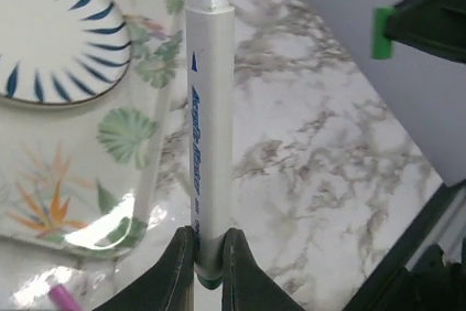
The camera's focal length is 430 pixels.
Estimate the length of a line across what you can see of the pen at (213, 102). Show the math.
True size ~ 1.2 cm
Edges: (188, 102), (230, 102)
Size in the image = 230 - 188 = 42 px
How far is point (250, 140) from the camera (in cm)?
54.5
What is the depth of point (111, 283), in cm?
37.5
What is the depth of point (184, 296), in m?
0.091
